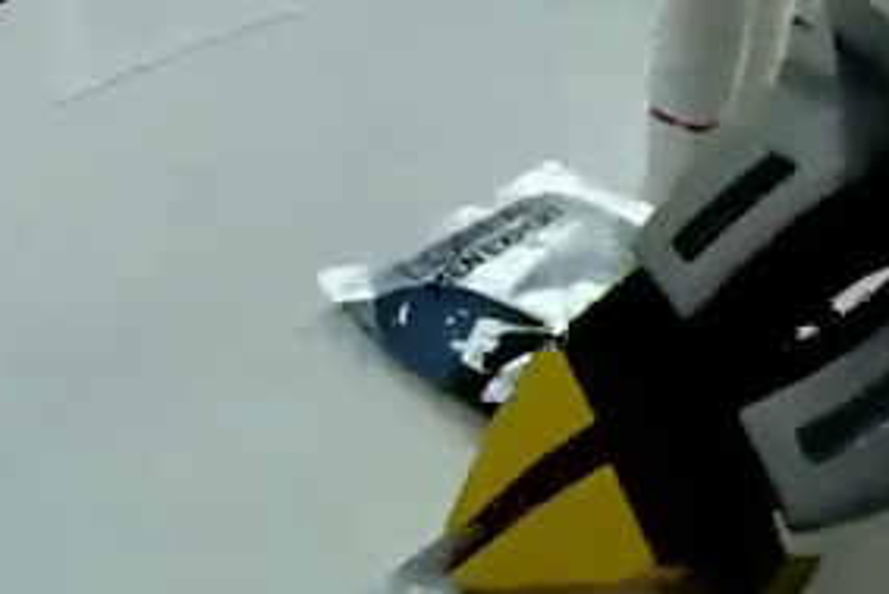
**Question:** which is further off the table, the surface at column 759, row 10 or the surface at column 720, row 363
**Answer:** It's the surface at column 759, row 10.

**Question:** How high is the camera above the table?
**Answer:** It's 13.3 cm up.

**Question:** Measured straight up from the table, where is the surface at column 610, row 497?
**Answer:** It's 4.0 cm up.

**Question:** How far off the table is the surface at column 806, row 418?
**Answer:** It's 6.2 cm up.

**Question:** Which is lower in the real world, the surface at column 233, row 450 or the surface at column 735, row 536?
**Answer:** The surface at column 233, row 450 is lower.

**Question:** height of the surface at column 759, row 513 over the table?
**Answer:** It's 4.8 cm up.

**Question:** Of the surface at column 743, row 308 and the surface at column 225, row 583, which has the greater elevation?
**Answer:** The surface at column 743, row 308 is higher.

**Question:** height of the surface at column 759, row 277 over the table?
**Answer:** Its height is 6.7 cm.

